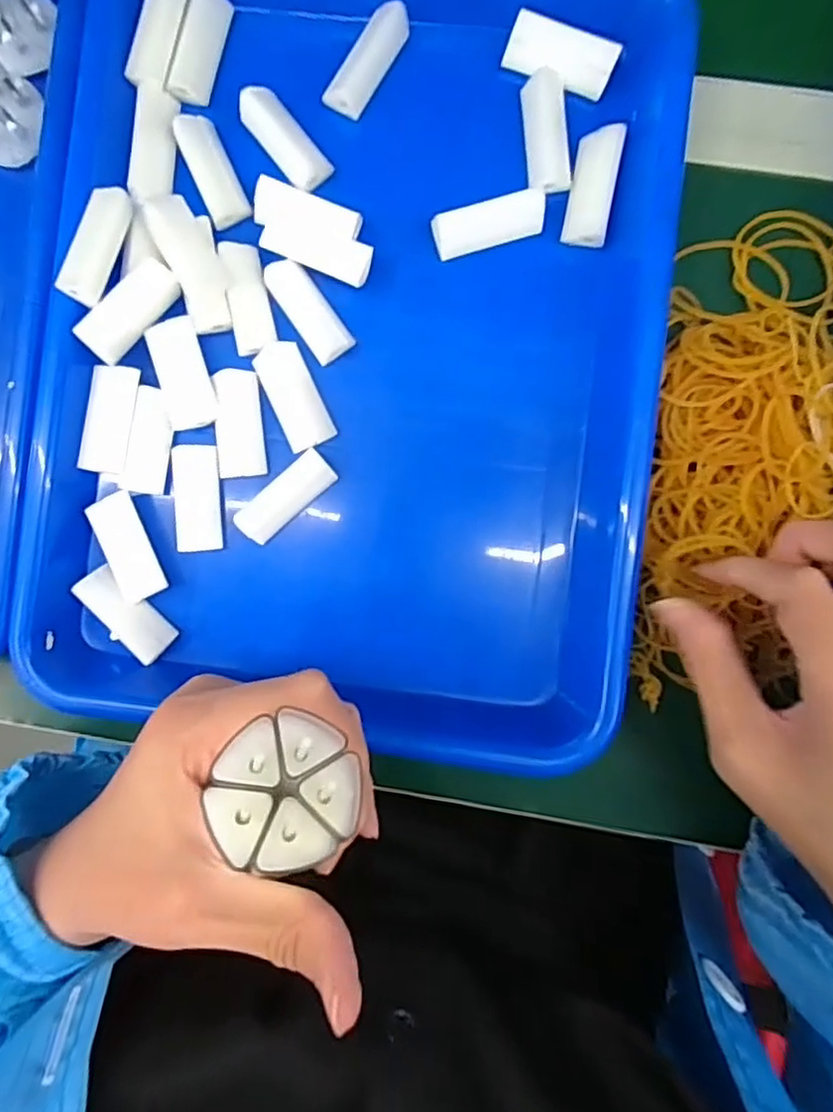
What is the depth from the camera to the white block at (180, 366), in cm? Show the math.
Edges: (165, 320), (199, 428)
True size across the line of sight ≈ 4.9 cm
Size in pixels = √((199 − 165)² + (428 − 320)²) = 113 px
Focal length ≈ 630 px
Depth = focal length × true size ÷ size in pixels = 630 × 4.9 ÷ 113 = 27.3 cm
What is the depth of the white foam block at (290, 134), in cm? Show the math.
Edges: (242, 88), (320, 185)
True size across the line of sight ≈ 5.3 cm
Size in pixels = √((320 − 242)² + (185 − 88)²) = 124 px
Depth = focal length × true size ÷ size in pixels = 630 × 5.3 ÷ 124 = 26.9 cm
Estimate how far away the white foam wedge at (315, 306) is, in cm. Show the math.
Edges: (273, 261), (340, 356)
True size across the line of sight ≈ 5.0 cm
Size in pixels = √((340 − 273)² + (356 − 261)²) = 116 px
Depth = focal length × true size ÷ size in pixels = 630 × 5.0 ÷ 116 = 27.2 cm
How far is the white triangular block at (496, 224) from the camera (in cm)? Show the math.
Edges: (433, 239), (545, 208)
True size across the line of sight ≈ 5.0 cm
Size in pixels = √((545 − 433)² + (239 − 208)²) = 116 px
Depth = focal length × true size ÷ size in pixels = 630 × 5.0 ÷ 116 = 27.2 cm
